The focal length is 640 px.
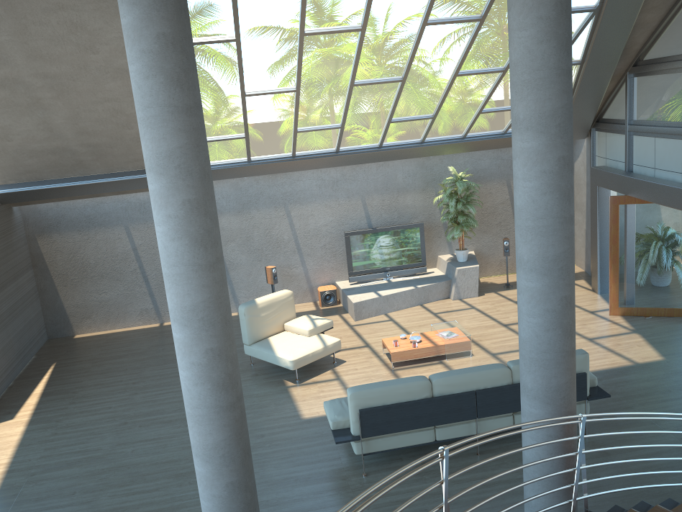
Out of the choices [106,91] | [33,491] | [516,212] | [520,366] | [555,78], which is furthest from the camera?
[106,91]

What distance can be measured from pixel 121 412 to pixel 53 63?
15.0ft

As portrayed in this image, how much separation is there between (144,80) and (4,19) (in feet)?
14.0

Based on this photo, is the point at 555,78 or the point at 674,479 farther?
the point at 674,479

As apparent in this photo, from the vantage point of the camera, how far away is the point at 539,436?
4.49m

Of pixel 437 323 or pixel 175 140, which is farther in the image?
pixel 437 323

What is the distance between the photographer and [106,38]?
726cm

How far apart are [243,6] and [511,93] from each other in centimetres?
405

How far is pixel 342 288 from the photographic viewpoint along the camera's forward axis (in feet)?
40.4

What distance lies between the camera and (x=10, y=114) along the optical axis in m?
8.42

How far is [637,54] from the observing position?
9611 mm

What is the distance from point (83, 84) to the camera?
26.4ft

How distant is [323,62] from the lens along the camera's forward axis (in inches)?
330

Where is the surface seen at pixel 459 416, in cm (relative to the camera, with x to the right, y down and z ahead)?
(124, 168, 666)

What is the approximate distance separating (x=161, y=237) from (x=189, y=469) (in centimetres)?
415

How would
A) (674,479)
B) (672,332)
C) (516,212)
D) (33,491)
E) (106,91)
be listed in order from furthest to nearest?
1. (672,332)
2. (106,91)
3. (33,491)
4. (674,479)
5. (516,212)

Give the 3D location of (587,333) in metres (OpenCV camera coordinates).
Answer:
(3.80, 1.19, 9.85)

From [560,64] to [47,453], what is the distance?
7184 millimetres

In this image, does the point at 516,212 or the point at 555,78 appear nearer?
the point at 555,78

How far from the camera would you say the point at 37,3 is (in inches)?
258

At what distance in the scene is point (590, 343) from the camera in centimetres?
946

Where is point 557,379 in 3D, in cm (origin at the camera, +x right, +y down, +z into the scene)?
(148, 84, 435)

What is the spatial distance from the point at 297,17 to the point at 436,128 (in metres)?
4.13
